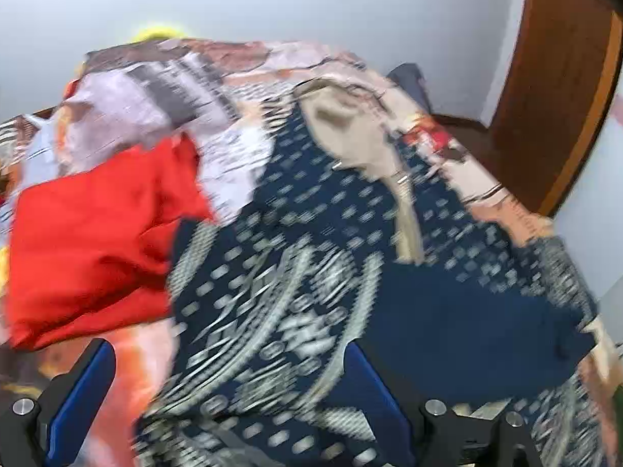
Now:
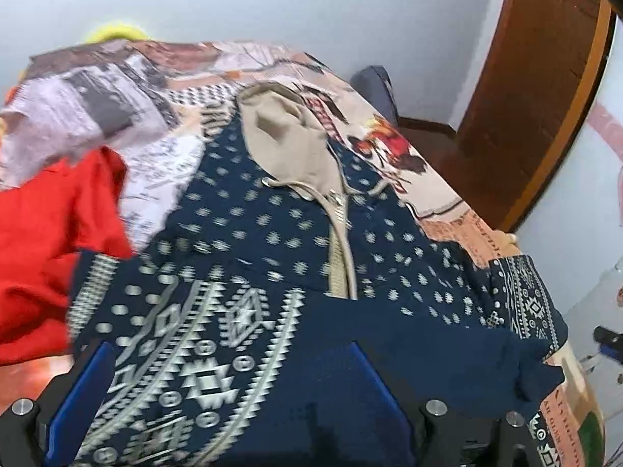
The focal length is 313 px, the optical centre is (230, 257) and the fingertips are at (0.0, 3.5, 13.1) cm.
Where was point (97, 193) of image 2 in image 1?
[179, 173]
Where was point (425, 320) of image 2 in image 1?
[476, 286]
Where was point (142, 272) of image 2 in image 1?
[238, 241]
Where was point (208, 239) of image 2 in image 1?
[293, 213]
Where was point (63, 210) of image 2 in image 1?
[147, 188]
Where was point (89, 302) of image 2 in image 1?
[190, 267]
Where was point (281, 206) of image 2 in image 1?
[350, 186]
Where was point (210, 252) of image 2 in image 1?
[293, 225]
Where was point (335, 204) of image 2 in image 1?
[398, 185]
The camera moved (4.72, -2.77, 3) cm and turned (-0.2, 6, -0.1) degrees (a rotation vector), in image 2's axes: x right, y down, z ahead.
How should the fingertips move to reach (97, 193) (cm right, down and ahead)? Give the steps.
Same point in image 1: (179, 173)
Lens distortion: too large to triangulate
Estimated depth ≈ 30.2 cm
Right of the camera ≈ -13.9 cm
Down from the camera ≈ -6.8 cm
From the fingertips = (right, down, depth) − fingertips = (-13.9, -6.8, 30.2) − (0.0, 3.5, 13.1) = (-13.9, -10.3, 17.1) cm
Would the fingertips close on that exact spot? no
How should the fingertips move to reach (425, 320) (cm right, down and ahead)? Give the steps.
Same point in image 1: (476, 286)
Lens distortion: too large to triangulate
Estimated depth ≈ 23.5 cm
Right of the camera ≈ 17.4 cm
Down from the camera ≈ 5.6 cm
From the fingertips = (right, down, depth) − fingertips = (17.4, 5.6, 23.5) − (0.0, 3.5, 13.1) = (17.4, 2.1, 10.4) cm
Would the fingertips close on that exact spot? no
